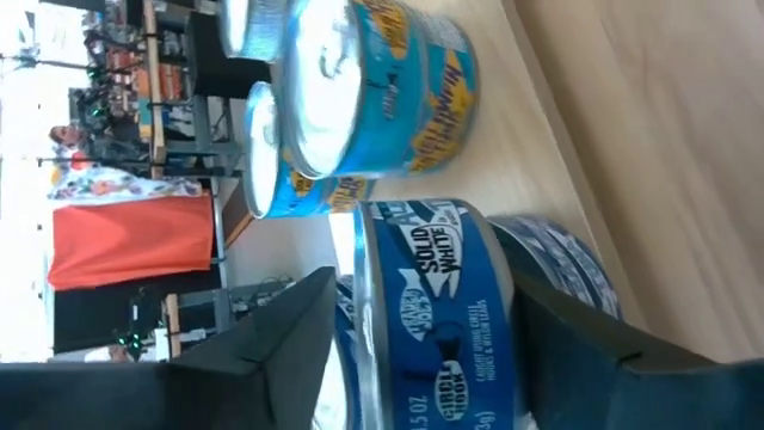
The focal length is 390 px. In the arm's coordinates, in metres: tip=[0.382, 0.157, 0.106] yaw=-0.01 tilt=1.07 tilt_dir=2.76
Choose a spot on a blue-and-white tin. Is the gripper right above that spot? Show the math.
Blue-and-white tin: at (436, 312)
Going straight down, the gripper lands at: (633, 258)
Gap right in the picture ≈ 0.024 m, after correcting for the viewing angle (in raw pixels, the point is left of the landing spot)
Gap up in the picture ≈ -0.001 m
Picture right, in the arm's axes = (cos(yaw), sin(yaw)) = (cos(-0.01), sin(-0.01)) = (1.000, -0.010)
Picture up, in the arm's axes = (-sin(yaw), cos(yaw)) = (0.010, 1.000)
Move = gap right × picture right + gap up × picture up = 0.024 × (1.000, -0.010) + (-0.001) × (0.010, 1.000) = (0.024, -0.001) m
Target = tip + move = (0.382, 0.157) + (0.024, -0.001) = (0.406, 0.156) m
Distance to move = √(0.024² + (-0.001)²) = 0.024 m
Lined up (within 0.02 m)? 0.024 ≥ 0.02, so no
